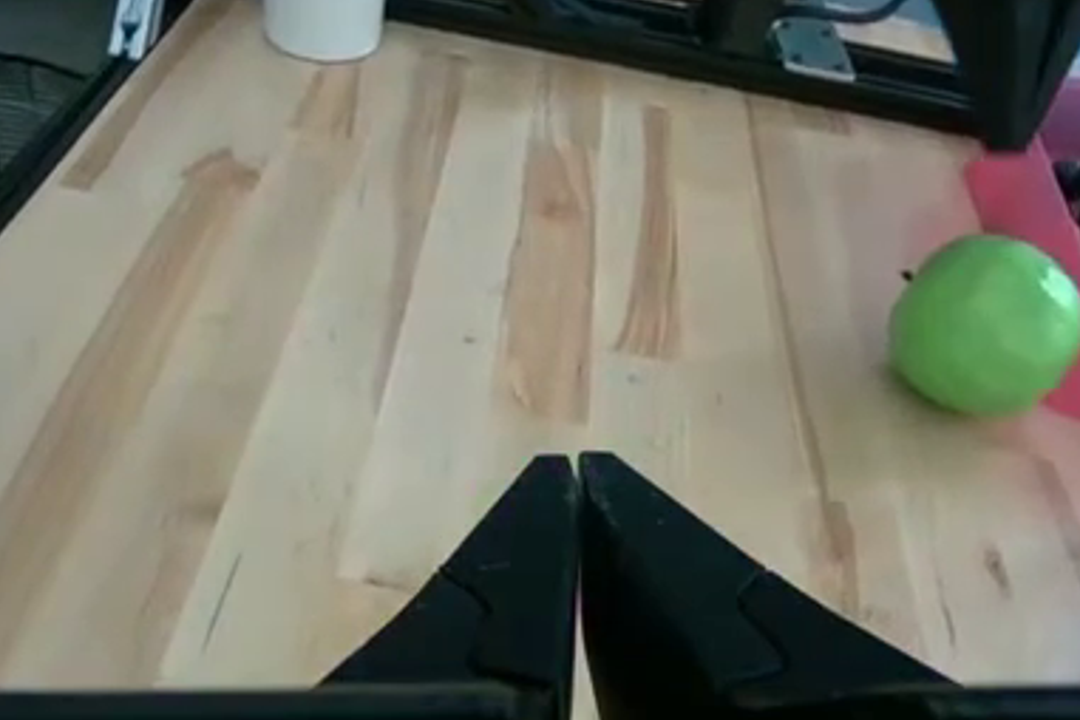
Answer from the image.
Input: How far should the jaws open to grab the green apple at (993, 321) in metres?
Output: 0.074
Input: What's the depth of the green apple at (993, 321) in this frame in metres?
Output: 0.387
